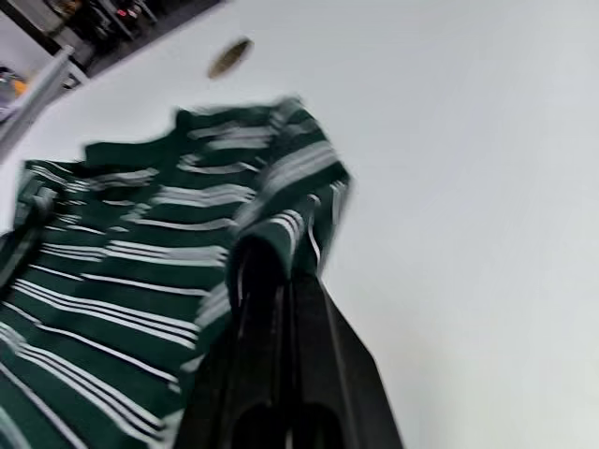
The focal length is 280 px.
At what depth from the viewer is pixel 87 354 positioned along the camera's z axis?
0.168 metres

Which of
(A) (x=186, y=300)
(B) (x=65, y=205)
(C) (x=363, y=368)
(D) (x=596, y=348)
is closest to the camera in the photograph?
(C) (x=363, y=368)

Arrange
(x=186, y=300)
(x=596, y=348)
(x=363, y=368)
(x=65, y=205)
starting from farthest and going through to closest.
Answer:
(x=65, y=205) → (x=186, y=300) → (x=596, y=348) → (x=363, y=368)

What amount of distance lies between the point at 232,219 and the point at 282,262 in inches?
3.82

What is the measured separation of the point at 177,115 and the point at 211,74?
3.30 inches

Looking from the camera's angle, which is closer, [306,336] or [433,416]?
[306,336]

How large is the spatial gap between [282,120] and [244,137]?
31 millimetres

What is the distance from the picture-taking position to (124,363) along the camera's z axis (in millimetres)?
156

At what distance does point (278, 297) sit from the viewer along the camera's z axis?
0.243 ft

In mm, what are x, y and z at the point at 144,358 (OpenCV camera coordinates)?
(-84, 63, 152)

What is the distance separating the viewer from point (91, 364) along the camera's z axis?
0.165 m

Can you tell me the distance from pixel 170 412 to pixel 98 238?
16.1 cm

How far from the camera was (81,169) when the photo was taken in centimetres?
30.6

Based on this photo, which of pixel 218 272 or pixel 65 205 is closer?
pixel 218 272

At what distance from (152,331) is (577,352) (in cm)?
18.7

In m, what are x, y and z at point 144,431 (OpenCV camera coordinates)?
(-0.077, 0.094, 0.139)

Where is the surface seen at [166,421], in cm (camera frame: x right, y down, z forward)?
(-6.6, 8.8, 13.8)

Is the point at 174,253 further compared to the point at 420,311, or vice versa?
the point at 174,253

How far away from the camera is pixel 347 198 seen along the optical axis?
156mm

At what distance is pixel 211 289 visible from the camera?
159 millimetres

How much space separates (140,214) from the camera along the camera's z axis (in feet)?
0.715

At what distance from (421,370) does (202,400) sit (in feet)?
0.273

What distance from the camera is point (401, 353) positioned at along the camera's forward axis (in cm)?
11.2
